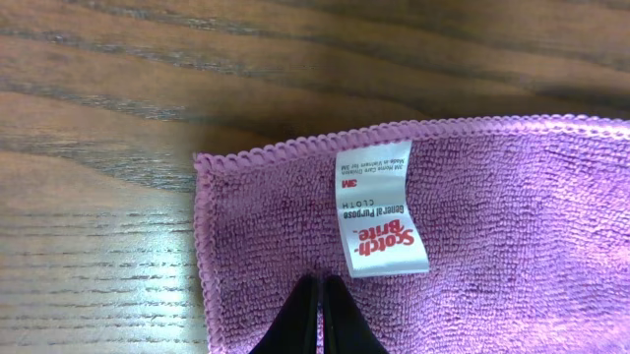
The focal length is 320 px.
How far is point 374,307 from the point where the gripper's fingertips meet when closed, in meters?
0.020

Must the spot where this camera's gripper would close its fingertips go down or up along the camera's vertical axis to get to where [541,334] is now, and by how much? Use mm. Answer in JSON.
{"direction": "down", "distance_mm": 21}

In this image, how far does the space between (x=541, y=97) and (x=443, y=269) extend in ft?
0.200

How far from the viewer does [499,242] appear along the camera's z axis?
10.1cm

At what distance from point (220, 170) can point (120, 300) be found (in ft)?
0.159

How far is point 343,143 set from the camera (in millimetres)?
88

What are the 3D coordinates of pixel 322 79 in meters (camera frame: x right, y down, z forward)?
(0.001, -0.027, 0.088)

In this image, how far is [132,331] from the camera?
9.3cm

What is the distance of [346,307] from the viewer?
7.2 cm

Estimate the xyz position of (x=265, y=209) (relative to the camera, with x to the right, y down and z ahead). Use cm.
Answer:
(-1.5, 0.9, 9.1)

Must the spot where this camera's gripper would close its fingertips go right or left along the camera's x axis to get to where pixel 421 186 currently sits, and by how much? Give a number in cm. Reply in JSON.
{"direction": "right", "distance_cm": 3.2}

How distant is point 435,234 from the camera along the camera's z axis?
9.8 cm

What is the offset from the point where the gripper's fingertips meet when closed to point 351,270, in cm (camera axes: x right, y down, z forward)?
(1.1, -0.6, 0.0)

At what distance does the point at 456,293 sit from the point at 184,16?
113 mm

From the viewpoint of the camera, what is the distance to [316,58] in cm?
8.7

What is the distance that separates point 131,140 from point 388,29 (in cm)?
7.6

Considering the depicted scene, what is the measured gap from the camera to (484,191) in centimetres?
9.8

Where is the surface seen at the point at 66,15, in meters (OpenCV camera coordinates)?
(-0.062, -0.040, 0.078)

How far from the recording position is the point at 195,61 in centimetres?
8.3

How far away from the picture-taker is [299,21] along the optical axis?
8.5 cm

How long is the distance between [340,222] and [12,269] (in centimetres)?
9.1

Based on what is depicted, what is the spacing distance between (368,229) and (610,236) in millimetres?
84

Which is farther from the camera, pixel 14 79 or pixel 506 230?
pixel 506 230
